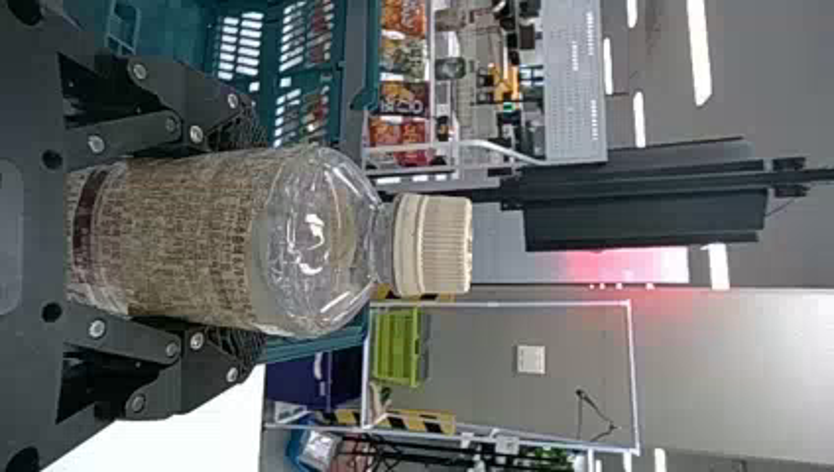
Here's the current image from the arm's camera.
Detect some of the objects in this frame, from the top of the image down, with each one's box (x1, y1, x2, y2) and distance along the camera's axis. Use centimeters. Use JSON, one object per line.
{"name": "white pegboard", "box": [541, 0, 608, 163], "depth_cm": 145.5}
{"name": "green plastic crate", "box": [208, 0, 382, 148], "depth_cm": 52.0}
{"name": "snack bag", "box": [380, 37, 427, 81], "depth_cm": 157.6}
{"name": "snack bag", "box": [378, 81, 431, 118], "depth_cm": 157.0}
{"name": "green plastic crate", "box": [374, 309, 431, 387], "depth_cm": 190.2}

